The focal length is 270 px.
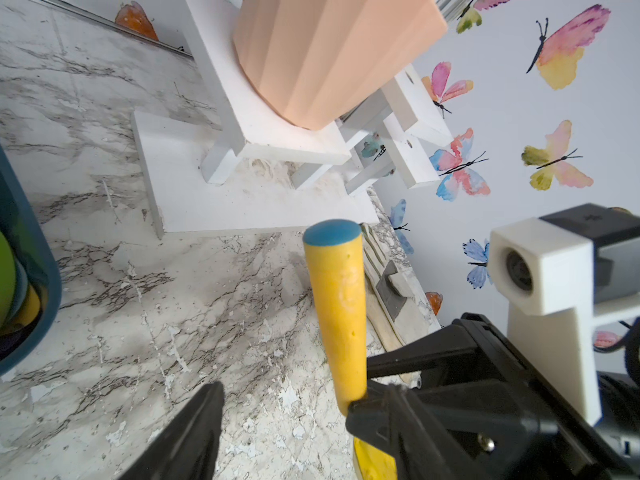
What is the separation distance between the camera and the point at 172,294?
10.42 inches

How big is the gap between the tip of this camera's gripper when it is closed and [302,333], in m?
0.28

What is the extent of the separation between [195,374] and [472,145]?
0.71 m

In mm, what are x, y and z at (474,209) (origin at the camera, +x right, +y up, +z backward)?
(374, 70, -682)

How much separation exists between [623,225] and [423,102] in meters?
0.28

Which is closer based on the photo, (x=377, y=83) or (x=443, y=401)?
(x=443, y=401)

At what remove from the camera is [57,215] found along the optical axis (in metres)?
0.22

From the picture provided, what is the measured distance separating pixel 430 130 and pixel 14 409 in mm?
419

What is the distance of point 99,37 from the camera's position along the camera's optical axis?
32.7 centimetres

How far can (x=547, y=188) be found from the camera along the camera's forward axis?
599mm

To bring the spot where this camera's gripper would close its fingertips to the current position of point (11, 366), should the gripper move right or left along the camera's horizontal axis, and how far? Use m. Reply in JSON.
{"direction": "left", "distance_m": 0.158}

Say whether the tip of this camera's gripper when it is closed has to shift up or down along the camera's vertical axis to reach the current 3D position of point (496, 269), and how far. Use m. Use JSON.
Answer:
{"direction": "up", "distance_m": 0.040}

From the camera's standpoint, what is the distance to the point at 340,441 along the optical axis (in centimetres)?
33.7

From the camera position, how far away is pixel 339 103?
0.22m

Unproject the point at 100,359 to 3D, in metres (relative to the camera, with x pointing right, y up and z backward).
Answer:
(-0.178, -0.091, -0.205)

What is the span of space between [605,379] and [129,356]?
32.6 cm

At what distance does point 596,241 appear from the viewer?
0.10 meters

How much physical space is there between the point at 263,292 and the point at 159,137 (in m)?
0.22

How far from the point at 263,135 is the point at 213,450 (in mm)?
185

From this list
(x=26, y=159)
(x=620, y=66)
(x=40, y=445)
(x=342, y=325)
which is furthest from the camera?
(x=620, y=66)

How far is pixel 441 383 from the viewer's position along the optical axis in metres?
0.15

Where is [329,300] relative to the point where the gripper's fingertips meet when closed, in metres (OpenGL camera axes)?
(0.009, 0.031, -0.007)

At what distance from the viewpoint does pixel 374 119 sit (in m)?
0.37

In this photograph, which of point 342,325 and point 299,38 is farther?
point 299,38

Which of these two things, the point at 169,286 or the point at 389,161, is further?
the point at 389,161

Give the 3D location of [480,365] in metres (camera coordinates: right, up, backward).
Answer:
(0.082, -0.061, -0.144)

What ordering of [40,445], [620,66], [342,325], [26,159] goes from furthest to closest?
[620,66] → [26,159] → [40,445] → [342,325]
